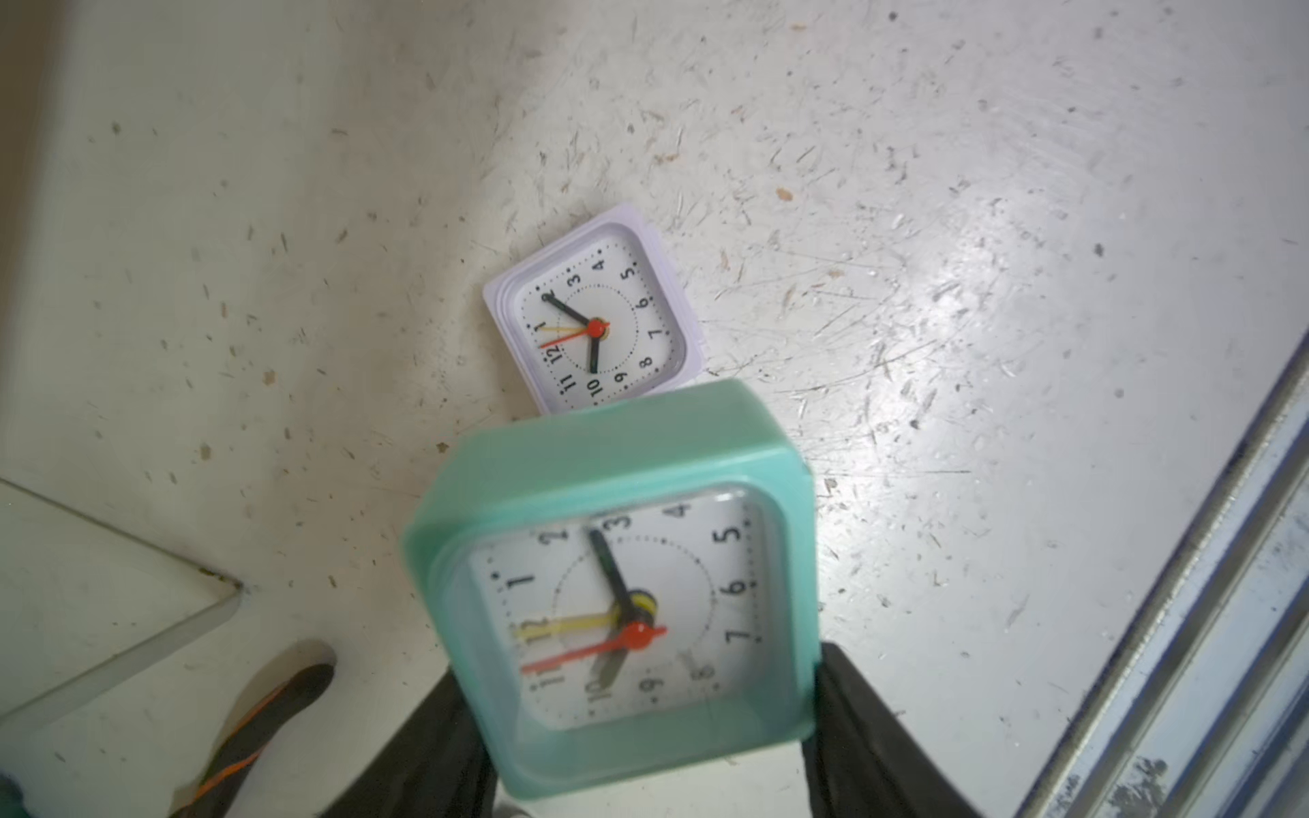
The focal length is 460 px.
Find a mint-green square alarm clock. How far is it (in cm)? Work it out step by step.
Location: (611, 532)
Edge pixels: (437, 630), (814, 546)
Span in pixels = sqrt((814 - 437)**2 + (630 - 546)**2) = 386 px
True span ~ 6.1 cm
Distance from the camera = focal length * true span / span in pixels = 460 * 6.1 / 386 = 7.3 cm
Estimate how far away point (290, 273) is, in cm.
18.8
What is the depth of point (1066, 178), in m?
0.16
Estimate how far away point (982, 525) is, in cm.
17.8
